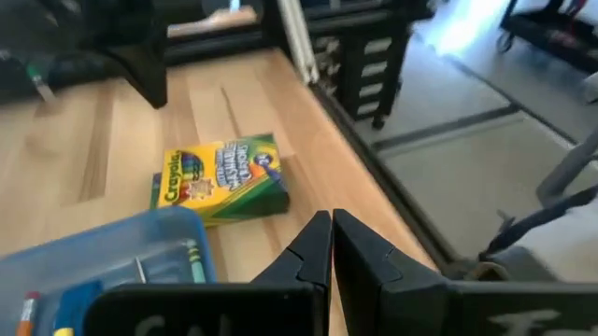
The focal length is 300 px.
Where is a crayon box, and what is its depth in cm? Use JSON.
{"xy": [220, 180], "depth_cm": 23.9}
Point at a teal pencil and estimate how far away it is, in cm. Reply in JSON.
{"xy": [198, 274], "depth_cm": 20.3}
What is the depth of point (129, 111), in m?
0.362
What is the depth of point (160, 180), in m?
0.262
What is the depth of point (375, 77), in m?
0.560
